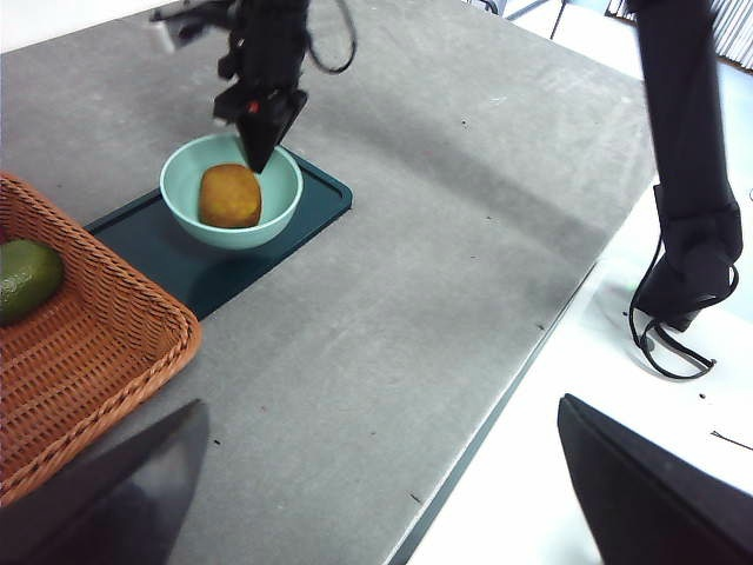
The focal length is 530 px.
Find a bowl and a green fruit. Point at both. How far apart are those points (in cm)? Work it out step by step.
Bowl: pixel (280, 179), depth ≈ 54.2 cm
Green fruit: pixel (30, 265), depth ≈ 42.9 cm
Difference across the image ≈ 19.9 cm
Depth difference = 54.2 − 42.9 = 11.3 cm
Straight-line distance = √(difference across the image² + depth difference²) = √(19.9² + 11.3²) = 22.9 cm
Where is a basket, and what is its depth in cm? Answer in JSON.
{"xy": [108, 340], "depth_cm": 44.8}
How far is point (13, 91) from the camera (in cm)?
67.1
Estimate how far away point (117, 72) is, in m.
0.73
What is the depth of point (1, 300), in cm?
41.5
